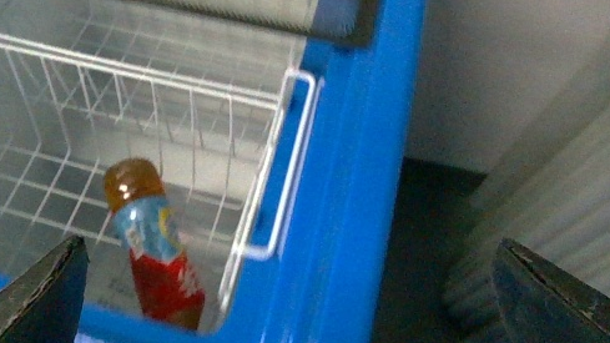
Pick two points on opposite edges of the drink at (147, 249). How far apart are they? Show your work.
Actual span ≈ 5.0 cm
Edges: (129, 257), (177, 238)
Apparent span = √((177 − 129)² + (257 − 238)²) = 52 px
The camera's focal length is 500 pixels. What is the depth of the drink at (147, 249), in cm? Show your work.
Distance = focal length × actual span ÷ apparent span = 500 × 5.0 ÷ 52 = 48.1 cm
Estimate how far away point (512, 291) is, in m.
0.095
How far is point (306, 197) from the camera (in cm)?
29.9
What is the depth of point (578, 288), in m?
0.082
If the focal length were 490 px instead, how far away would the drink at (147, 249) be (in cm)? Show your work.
Distance = focal length × actual span ÷ apparent span = 490 × 5.0 ÷ 52 = 47.1 cm
